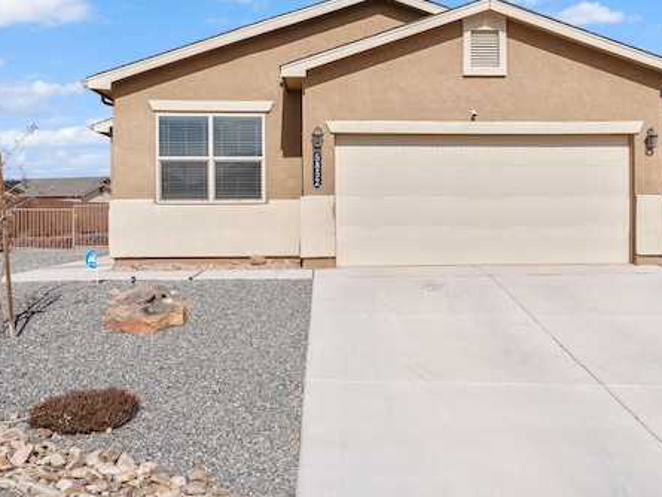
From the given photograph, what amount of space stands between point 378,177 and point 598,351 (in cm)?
605

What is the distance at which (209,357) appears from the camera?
7.72m

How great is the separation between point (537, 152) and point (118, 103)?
834 cm

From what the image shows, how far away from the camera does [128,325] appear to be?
8561mm

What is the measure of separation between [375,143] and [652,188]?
5404 millimetres

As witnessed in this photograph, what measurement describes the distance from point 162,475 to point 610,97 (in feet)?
36.0

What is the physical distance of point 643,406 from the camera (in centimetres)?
626

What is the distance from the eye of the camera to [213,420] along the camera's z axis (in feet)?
20.2

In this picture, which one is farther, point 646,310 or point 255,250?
point 255,250

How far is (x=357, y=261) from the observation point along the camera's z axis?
12.9 metres

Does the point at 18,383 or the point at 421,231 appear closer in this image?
the point at 18,383

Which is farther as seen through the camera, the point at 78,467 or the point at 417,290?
the point at 417,290

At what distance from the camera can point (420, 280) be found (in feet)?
37.0

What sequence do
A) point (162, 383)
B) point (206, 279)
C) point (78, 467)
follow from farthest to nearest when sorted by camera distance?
point (206, 279) > point (162, 383) > point (78, 467)

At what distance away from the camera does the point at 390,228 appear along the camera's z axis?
1280 cm

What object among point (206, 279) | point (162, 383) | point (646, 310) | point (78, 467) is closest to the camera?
point (78, 467)

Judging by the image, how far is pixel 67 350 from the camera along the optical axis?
26.3ft

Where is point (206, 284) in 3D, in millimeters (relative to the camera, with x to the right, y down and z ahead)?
(-2065, 598, 11405)

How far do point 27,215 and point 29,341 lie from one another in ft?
69.2

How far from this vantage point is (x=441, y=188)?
41.9 ft

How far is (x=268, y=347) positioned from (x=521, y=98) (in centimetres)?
750

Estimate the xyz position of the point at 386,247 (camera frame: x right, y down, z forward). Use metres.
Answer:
(1.05, -0.02, 12.84)

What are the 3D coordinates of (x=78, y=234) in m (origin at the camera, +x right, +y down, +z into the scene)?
(-9.96, -0.58, 27.36)
